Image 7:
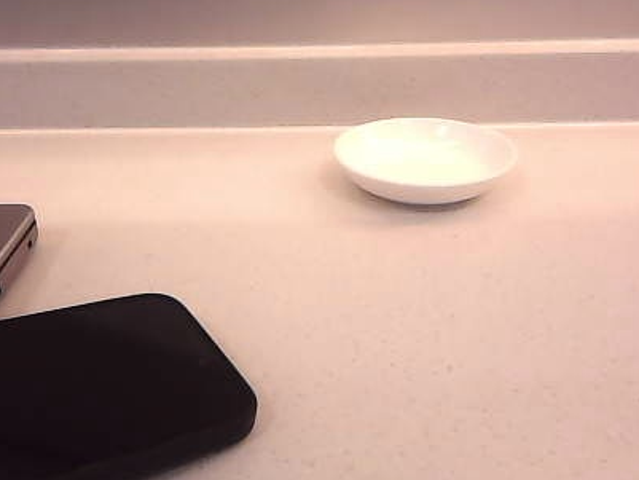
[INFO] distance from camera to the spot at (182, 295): 31.8 centimetres.
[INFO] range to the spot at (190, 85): 49.2 centimetres.
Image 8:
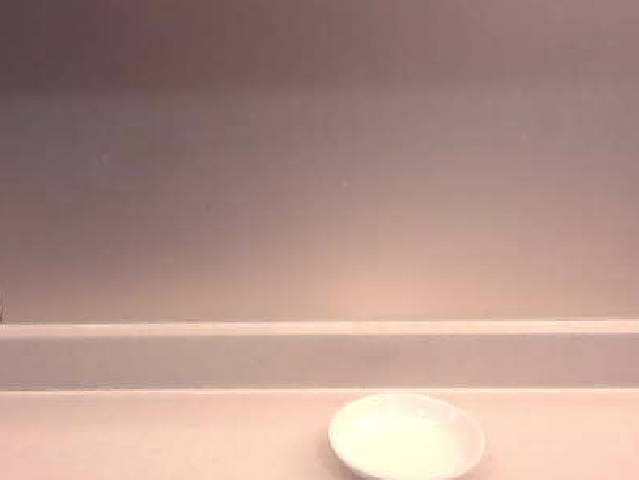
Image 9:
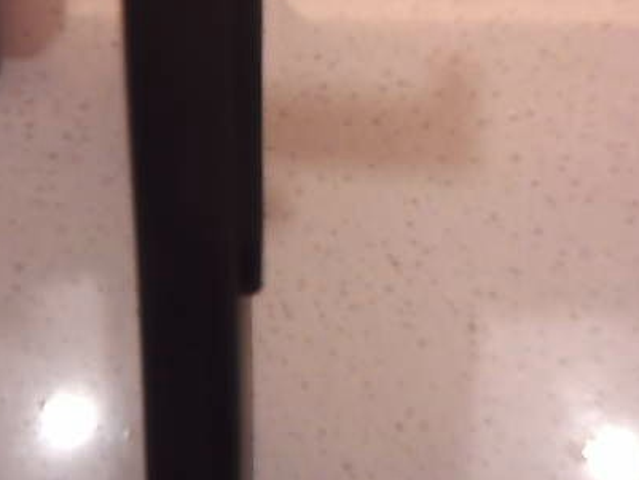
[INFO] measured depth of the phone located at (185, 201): 6.9 centimetres.
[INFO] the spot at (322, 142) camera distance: 15.5 centimetres.
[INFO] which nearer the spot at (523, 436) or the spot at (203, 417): The spot at (203, 417).
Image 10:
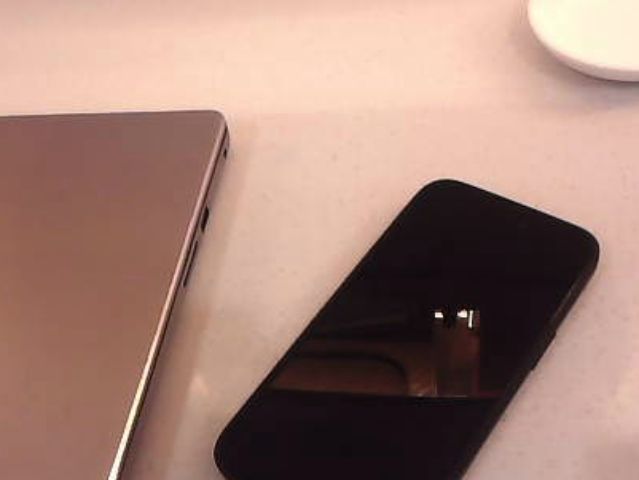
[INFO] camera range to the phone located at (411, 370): 27.3 centimetres.
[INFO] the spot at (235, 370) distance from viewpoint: 29.6 centimetres.
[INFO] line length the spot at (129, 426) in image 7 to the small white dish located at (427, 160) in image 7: 26.9 centimetres.
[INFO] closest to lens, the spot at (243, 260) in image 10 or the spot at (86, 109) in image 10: The spot at (243, 260) in image 10.
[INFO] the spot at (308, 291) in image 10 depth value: 31.6 centimetres.
